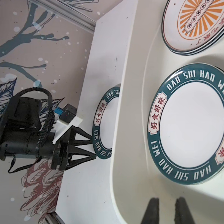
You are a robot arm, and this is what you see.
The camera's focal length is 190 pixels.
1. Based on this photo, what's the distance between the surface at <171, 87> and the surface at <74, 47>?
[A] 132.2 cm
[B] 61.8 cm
B
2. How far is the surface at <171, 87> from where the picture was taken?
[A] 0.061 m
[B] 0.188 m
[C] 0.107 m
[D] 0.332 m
D
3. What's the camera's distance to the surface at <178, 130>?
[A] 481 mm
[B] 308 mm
B
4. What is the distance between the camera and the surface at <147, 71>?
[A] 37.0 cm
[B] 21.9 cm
A
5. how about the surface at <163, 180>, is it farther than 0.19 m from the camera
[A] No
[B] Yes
B
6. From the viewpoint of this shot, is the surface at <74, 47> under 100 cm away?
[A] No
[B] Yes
B
